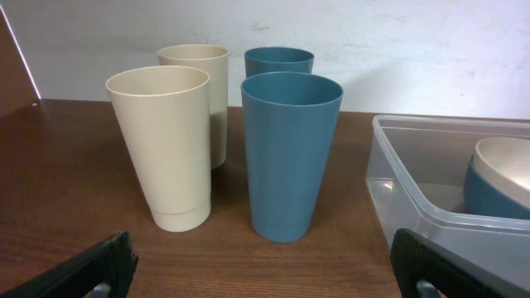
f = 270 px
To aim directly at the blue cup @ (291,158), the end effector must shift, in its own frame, down.
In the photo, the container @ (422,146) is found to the right of the gripper.
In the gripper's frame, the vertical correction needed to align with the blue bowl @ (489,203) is 10.6 cm down.
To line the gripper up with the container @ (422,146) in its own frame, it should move 21.4 cm to the right and 8.4 cm down.
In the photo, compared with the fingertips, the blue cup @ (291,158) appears higher.
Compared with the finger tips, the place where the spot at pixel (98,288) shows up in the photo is lower.
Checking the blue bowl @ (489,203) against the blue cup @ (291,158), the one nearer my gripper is the blue cup.
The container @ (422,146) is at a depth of 36.4 cm.
